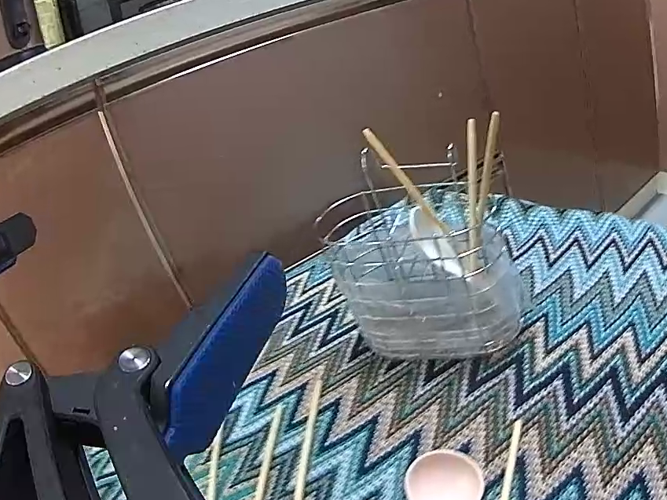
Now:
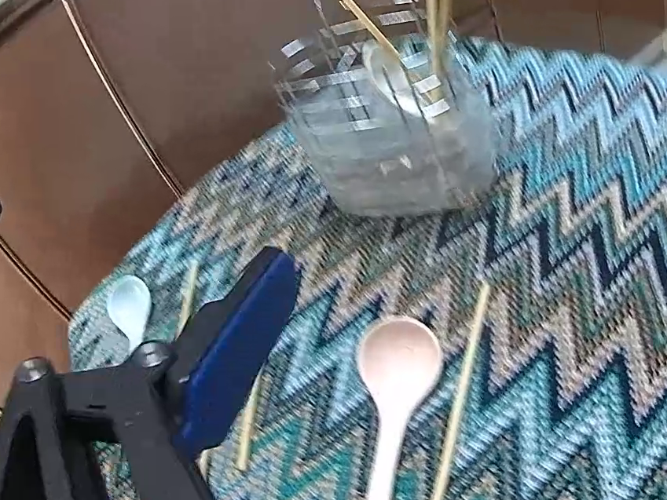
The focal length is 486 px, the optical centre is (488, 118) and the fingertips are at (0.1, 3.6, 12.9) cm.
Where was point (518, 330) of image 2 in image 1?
[548, 459]
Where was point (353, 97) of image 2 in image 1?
[396, 256]
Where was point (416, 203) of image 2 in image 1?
[449, 350]
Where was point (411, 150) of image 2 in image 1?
[448, 306]
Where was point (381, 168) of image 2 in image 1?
[417, 318]
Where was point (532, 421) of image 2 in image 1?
out of view
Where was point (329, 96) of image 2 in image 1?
[374, 254]
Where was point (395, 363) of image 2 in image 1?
[439, 489]
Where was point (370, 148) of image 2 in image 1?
[408, 300]
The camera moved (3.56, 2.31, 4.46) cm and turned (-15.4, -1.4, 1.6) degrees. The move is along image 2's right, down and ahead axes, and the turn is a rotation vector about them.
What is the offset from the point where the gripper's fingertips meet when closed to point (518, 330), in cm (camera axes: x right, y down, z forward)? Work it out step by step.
In image 1: (548, 459)
Lens distortion: too large to triangulate
Estimated depth ≈ 27.0 cm
Right of the camera ≈ 1.8 cm
Down from the camera ≈ 12.7 cm
From the fingertips = (right, down, depth) - fingertips = (1.8, 12.7, 27.0) - (0.1, 3.6, 12.9) = (1.7, 9.1, 14.1) cm
Between the fingers? no
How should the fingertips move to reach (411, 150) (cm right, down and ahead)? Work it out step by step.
In image 1: (448, 306)
Lens distortion: small
Without the rotation = (448, 306) rotated by (15.4, 1.4, -1.6) degrees = (465, 168)
Parallax in x = 465 - 411 = 54 px
Pixels from centre = 465 - 488 = -23 px
Depth = (focal length * move right - pixels from centre * move ahead) / parallax = (486 * 3.56 - (-23) * 4.46) / 54 = (1730.16 - (-102.58)) / 54 = 1832.74 / 54 = 33.9 cm
Right of the camera = (x - centre x) * depth / focal length = (411 - 488) * 33.9 / 486 = -5.4 cm
Down from the camera = (y - centre y) * depth / focal length = (150 - 118) * 33.9 / 486 = 2.2 cm
From the fingertips = (right, down, depth) - fingertips = (-5.4, 2.2, 33.9) - (0.1, 3.6, 12.9) = (-5.5, -1.4, 21.0) cm
Between the fingers? no
